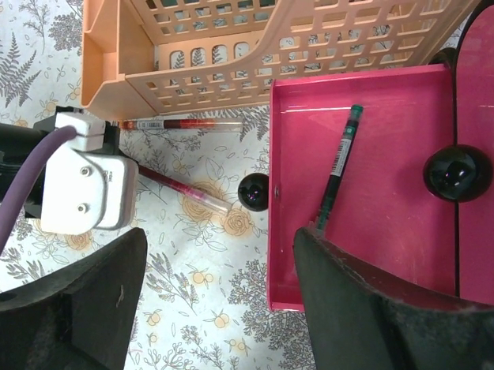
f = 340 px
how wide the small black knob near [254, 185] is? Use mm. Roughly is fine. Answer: It measures about 23 millimetres.
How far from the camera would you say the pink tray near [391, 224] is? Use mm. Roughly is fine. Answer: It's about 254 millimetres away.
